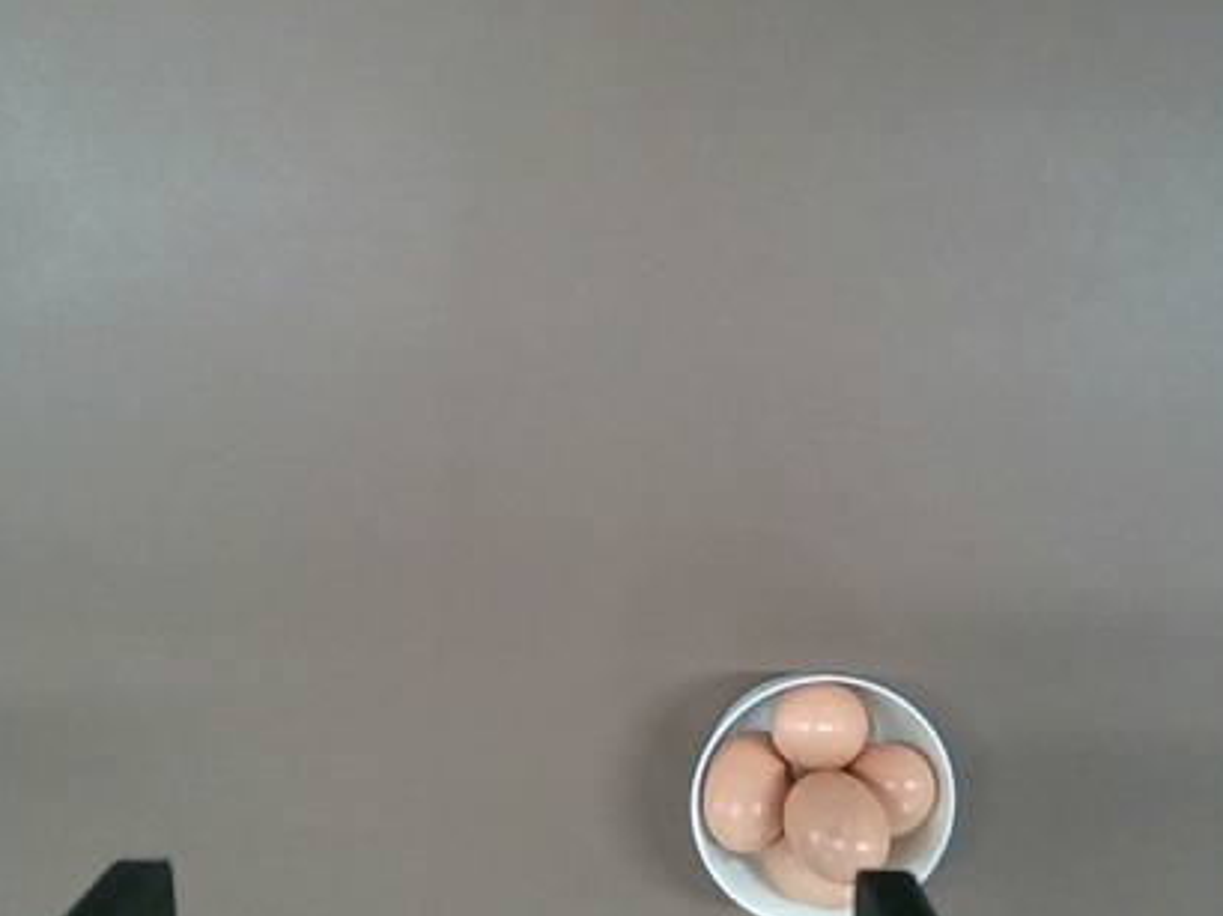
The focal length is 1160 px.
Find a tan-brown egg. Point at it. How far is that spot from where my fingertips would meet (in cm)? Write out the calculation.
Where the fingertips would meet: at (524, 893), depth ≈ 16.4 cm
Tan-brown egg: at (896, 768), depth ≈ 51.6 cm
Ahead = object depth - fingertip depth = 51.6 - 16.4 = 35.2 cm
Right of the fingertips ≈ 14.3 cm
Down from the fingertips ≈ 7.2 cm
Distance = sqrt(ahead^2 + right^2 + down^2) = sqrt(35.2^2 + 14.3^2 + 7.2^2) = 38.7 cm
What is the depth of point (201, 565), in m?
0.542
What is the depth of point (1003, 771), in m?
0.560
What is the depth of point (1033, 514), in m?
0.547
